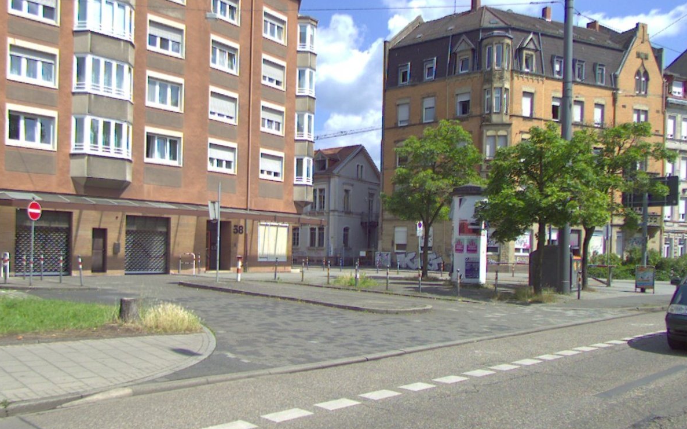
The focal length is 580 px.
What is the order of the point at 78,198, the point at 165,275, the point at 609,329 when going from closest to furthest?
the point at 609,329, the point at 78,198, the point at 165,275

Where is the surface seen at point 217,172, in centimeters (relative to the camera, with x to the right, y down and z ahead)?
(-681, -223, 3060)

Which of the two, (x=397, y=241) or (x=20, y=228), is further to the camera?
(x=397, y=241)

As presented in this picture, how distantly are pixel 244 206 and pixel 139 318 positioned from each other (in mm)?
22611

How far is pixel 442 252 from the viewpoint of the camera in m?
47.8

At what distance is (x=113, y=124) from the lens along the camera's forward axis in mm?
25633

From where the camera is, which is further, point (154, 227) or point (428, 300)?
point (154, 227)

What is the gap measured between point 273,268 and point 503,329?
22.7 m

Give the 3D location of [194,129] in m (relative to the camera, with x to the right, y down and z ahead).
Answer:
(-7.77, -4.27, 29.35)

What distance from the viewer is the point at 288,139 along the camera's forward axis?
35505 millimetres

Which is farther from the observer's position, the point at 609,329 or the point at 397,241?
the point at 397,241

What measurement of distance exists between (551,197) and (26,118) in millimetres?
22611

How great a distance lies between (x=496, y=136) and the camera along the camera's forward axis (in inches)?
1807

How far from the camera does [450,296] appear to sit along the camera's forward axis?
20.1m

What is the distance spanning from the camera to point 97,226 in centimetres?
2542

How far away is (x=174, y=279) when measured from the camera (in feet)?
78.4

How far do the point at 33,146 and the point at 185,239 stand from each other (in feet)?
28.4

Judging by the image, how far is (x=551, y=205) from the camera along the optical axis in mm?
19484

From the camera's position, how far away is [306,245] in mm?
55613

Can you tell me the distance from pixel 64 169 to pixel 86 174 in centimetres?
101

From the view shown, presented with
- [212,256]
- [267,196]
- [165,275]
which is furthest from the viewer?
[267,196]

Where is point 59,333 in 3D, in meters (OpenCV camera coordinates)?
(-4.54, 1.82, 8.60)

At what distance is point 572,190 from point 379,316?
28.7 ft
